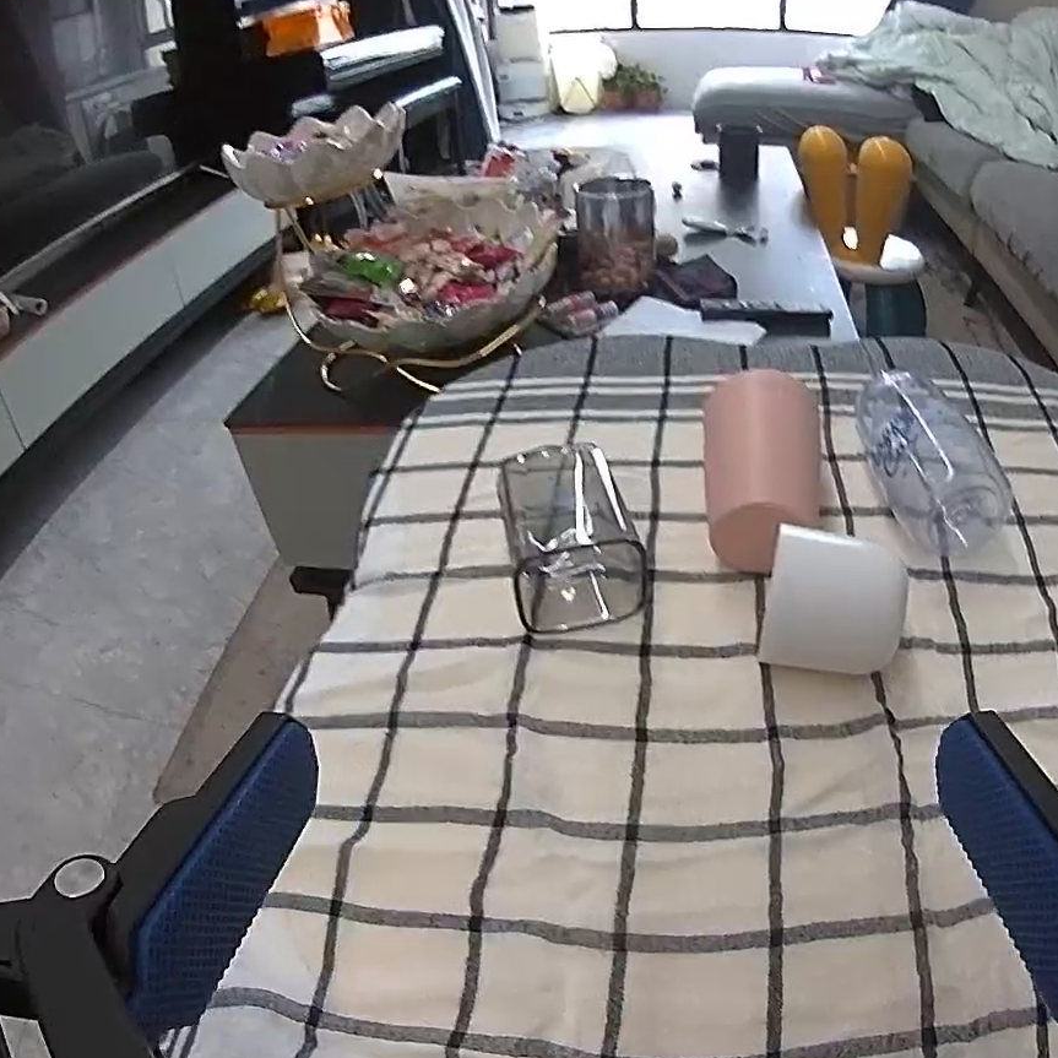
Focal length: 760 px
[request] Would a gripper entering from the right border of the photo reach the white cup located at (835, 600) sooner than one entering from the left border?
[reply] yes
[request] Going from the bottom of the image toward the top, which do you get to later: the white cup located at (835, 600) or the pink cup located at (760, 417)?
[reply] the pink cup
